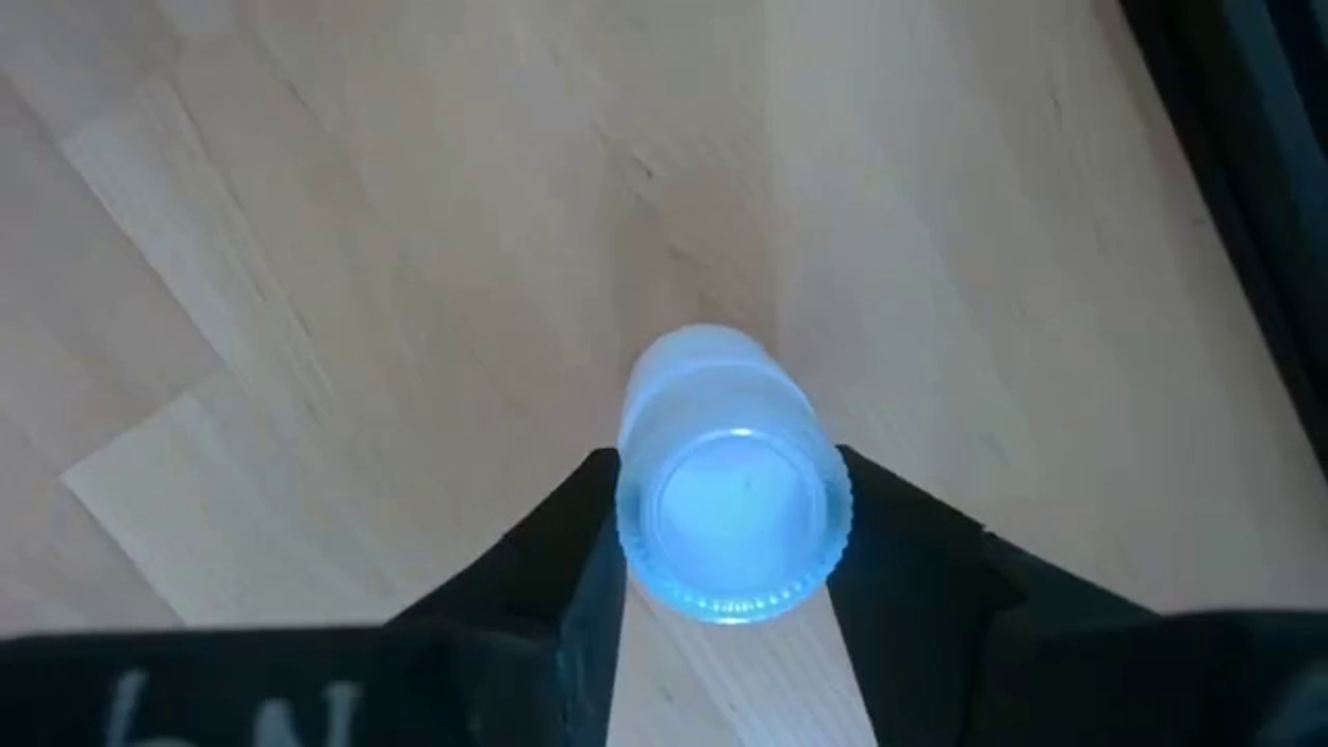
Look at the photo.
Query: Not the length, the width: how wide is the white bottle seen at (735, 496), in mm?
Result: Approximately 30 mm.
